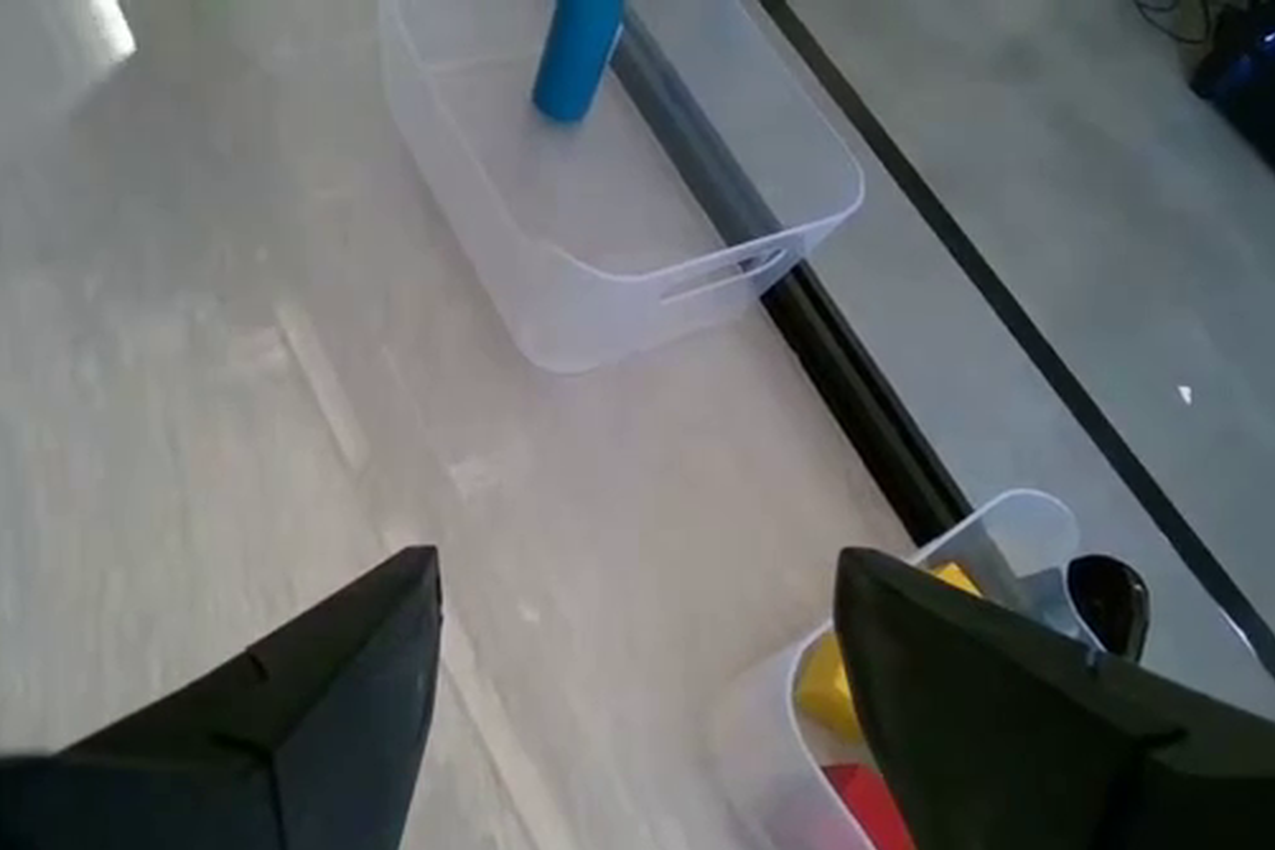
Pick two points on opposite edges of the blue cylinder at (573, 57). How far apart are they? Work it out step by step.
Actual size ≈ 3.1 cm
Edge pixels: (542, 49), (606, 67)
Size in the image = √((606 − 542)² + (67 − 49)²) = 66 px
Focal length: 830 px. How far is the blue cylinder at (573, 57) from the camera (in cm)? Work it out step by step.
Distance from the camera = focal length × actual size / size in the image = 830 × 3.1 / 66 = 39.0 cm
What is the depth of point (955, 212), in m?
1.751
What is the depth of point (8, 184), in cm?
32.2
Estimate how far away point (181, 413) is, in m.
0.301
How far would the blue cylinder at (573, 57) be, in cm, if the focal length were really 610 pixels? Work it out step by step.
Distance from the camera = focal length × actual size / size in the image = 610 × 3.1 / 66 = 28.7 cm
